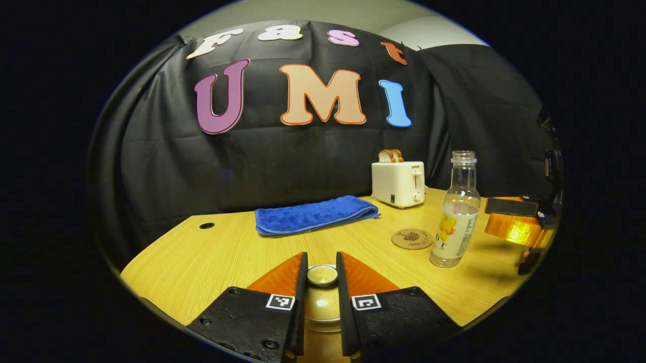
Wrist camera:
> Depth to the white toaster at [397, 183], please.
44.3 cm.
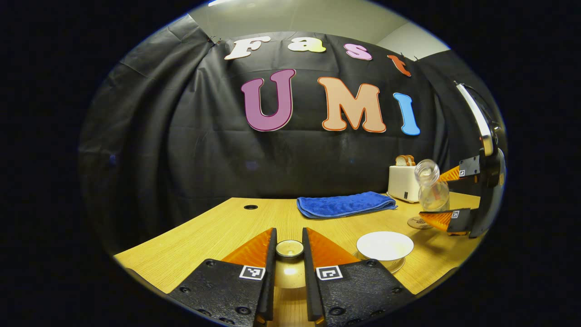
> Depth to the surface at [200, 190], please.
53.4 cm.
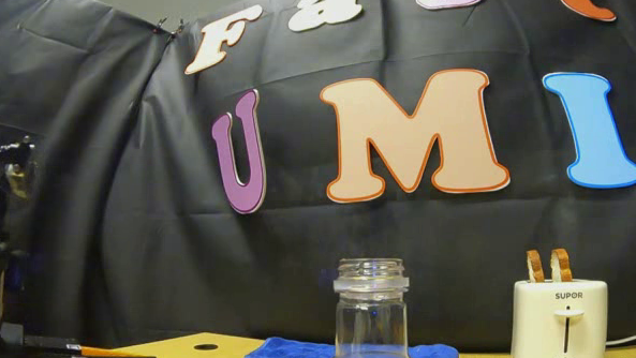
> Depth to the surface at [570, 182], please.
45.1 cm.
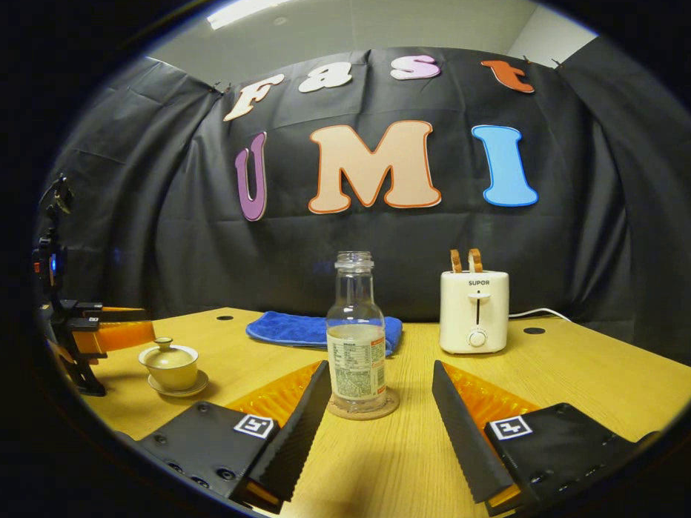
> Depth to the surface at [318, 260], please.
60.4 cm.
